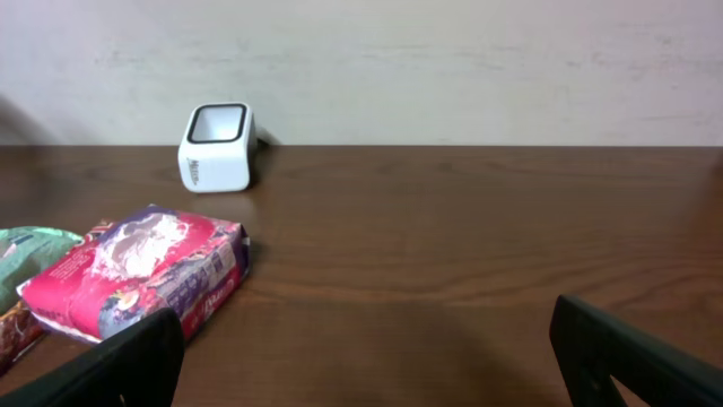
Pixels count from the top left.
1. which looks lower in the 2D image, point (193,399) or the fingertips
point (193,399)
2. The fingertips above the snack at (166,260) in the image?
no
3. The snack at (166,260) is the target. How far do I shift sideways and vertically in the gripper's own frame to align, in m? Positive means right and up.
-0.151, -0.089
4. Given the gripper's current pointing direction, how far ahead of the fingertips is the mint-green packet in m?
0.208
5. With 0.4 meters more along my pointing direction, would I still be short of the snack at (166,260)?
no
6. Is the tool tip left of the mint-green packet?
no
